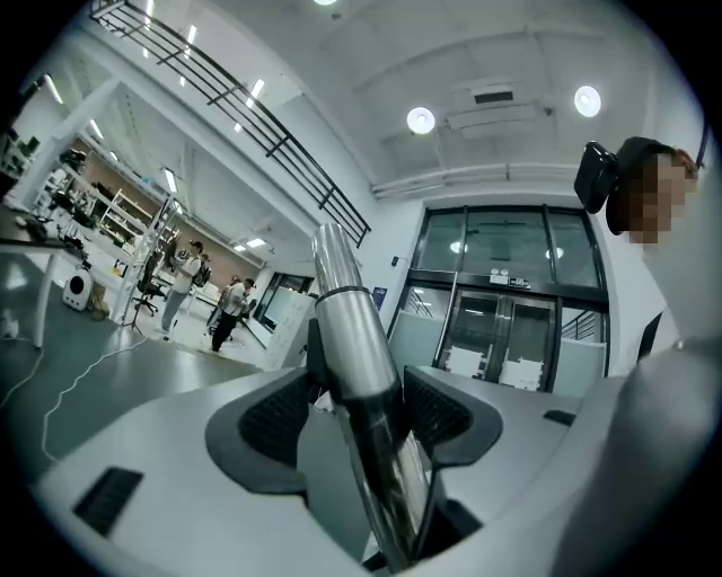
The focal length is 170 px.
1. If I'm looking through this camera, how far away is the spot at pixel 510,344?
Around 2.0m.
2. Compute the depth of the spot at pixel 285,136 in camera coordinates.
Around 2.3m.
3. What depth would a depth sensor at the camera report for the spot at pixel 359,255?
Around 3.8m.
